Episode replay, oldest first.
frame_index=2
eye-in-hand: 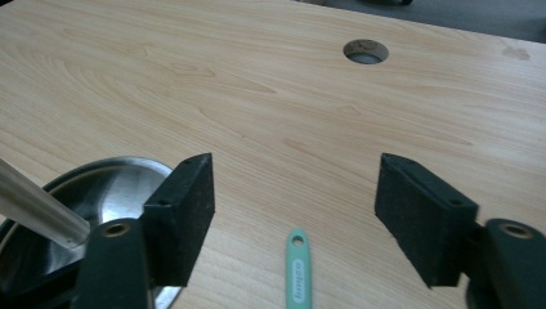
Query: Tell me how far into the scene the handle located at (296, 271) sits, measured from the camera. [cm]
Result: 16.8
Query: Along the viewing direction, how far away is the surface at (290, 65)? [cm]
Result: 30.4
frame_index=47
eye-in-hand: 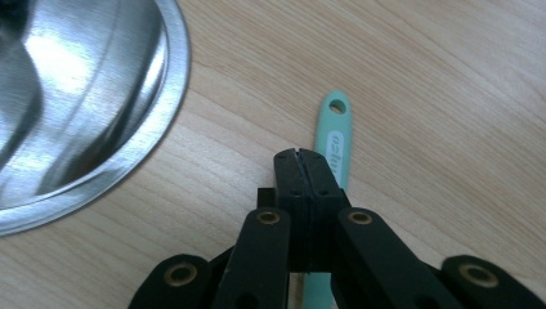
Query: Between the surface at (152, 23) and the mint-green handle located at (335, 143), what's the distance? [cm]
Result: 10.0
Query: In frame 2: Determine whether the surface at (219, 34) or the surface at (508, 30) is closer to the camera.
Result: surface at (219, 34)
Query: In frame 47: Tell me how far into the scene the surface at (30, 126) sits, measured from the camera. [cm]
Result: 11.1
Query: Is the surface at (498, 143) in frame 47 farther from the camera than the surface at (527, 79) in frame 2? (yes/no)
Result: No
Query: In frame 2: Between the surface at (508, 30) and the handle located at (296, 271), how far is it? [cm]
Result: 181.1
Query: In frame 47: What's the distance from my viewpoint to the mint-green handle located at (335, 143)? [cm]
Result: 11.7
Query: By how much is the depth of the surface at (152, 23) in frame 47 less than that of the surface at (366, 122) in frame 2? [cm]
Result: 11.8
